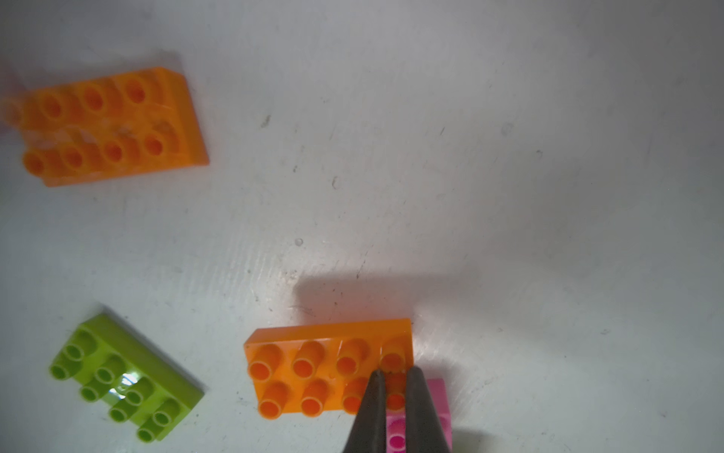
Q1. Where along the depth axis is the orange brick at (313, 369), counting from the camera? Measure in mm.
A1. 95 mm

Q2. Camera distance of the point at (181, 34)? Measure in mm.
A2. 83 mm

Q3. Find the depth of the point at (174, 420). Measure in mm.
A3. 112 mm

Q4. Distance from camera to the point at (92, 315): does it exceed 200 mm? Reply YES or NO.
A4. NO

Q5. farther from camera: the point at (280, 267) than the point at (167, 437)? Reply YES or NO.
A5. NO

